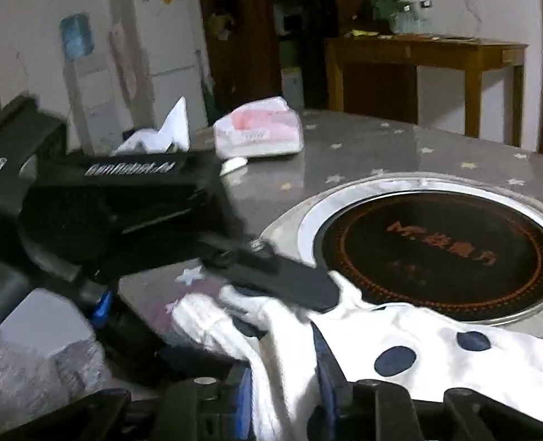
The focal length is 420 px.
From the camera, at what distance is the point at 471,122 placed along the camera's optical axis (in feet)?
4.755

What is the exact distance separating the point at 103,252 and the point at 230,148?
0.414 metres

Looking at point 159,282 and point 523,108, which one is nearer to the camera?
point 159,282

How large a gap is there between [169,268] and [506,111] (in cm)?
221.2

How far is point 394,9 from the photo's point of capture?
2218 millimetres

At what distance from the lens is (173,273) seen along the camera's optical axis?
350 millimetres

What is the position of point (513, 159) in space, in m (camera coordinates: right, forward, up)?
(0.337, 0.506, 0.092)

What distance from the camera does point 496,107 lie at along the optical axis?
2.002 metres

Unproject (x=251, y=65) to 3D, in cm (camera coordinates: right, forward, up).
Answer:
(-18.3, 353.4, 139.1)

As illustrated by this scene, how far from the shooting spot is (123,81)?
3264 mm

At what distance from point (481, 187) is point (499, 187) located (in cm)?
2.4

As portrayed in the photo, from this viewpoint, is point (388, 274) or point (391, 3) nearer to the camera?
point (388, 274)

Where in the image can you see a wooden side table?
(426, 59)

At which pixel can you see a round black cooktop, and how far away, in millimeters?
(443, 256), 330 millimeters

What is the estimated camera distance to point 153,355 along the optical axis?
20.4cm

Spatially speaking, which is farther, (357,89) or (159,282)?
(357,89)

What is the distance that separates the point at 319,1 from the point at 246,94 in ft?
3.588

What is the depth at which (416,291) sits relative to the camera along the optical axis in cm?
29.3

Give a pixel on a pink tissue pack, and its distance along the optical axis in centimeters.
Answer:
(258, 135), 55.2 centimeters

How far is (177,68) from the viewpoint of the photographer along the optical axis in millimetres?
3271
